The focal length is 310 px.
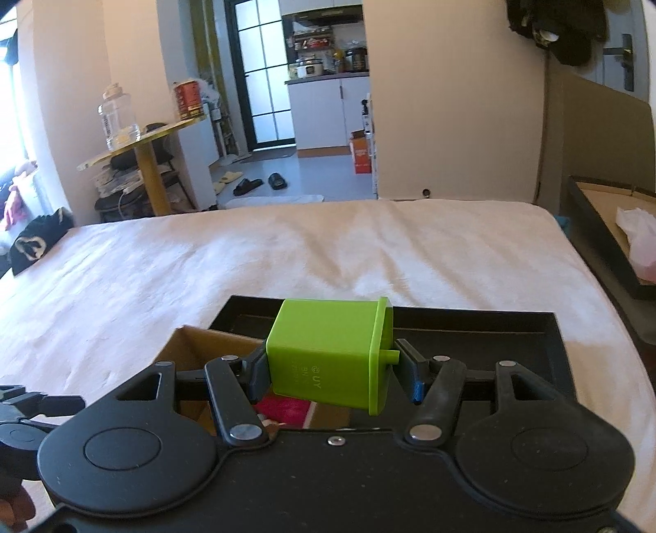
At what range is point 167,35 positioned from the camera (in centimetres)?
120.7

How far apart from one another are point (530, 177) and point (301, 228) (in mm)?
1463

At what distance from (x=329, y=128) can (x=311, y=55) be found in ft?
2.700

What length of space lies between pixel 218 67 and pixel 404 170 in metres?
2.626

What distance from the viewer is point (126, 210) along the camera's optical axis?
1.291m

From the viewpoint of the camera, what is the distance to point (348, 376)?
10.8 centimetres

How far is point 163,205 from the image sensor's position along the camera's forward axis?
1076 mm

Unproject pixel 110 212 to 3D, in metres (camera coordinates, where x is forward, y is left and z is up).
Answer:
(1.316, 1.237, 0.311)

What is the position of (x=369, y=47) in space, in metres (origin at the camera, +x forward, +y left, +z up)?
(1.162, -0.155, 1.051)

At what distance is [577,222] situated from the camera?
52.1 cm

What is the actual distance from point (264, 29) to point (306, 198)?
2.202 meters

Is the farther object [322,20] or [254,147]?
[254,147]

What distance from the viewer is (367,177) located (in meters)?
2.151

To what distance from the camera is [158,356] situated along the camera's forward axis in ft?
0.758

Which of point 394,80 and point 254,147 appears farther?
point 254,147

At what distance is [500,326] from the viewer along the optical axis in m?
0.322

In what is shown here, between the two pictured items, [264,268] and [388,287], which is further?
[264,268]
